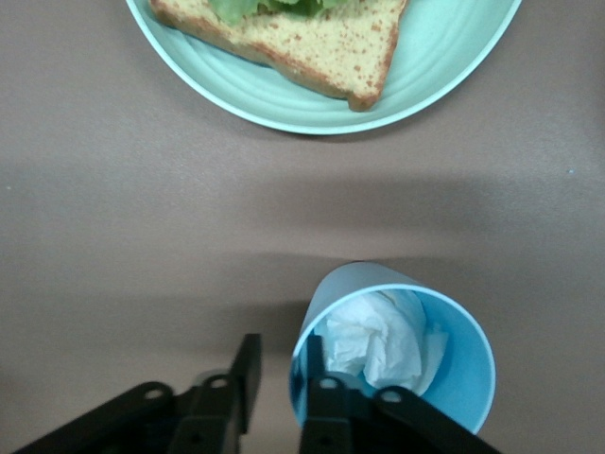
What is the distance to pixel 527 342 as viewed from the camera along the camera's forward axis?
219mm

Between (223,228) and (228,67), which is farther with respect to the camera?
(223,228)

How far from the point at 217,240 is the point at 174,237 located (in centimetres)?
2.5

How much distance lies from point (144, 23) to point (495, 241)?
0.710 feet

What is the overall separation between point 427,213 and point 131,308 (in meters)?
0.182

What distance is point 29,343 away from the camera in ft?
0.722

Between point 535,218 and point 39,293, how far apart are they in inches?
11.57

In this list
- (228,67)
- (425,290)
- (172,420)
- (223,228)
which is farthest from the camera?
(223,228)

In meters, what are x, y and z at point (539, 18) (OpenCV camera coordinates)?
(0.125, -0.114, 0.194)

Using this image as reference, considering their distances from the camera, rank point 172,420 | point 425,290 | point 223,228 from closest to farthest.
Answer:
point 172,420, point 425,290, point 223,228

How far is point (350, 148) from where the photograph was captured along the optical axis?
204mm

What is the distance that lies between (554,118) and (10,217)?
313 mm

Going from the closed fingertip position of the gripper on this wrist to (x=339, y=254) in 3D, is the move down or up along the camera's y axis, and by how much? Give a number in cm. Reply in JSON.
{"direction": "up", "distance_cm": 4.9}

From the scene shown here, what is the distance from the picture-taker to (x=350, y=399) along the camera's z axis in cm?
11.4

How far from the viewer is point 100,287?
0.706 ft

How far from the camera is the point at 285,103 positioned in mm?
189

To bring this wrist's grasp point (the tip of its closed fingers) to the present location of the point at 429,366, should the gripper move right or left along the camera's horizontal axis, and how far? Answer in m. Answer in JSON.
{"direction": "right", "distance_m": 0.066}

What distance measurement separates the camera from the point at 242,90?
18.8cm

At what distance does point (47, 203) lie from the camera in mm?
208

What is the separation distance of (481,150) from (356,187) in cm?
7.3

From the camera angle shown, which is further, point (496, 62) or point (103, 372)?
point (103, 372)

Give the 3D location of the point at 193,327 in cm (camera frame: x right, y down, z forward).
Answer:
(-6.7, 5.8, 21.8)

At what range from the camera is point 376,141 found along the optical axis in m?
0.203

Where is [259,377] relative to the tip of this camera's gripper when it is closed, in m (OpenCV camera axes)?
(-0.012, 0.009, 0.014)

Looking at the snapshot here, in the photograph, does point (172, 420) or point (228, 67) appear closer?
point (172, 420)

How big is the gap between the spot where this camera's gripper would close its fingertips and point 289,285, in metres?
0.059

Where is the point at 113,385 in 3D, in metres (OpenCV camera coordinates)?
(-0.118, 0.095, 0.224)
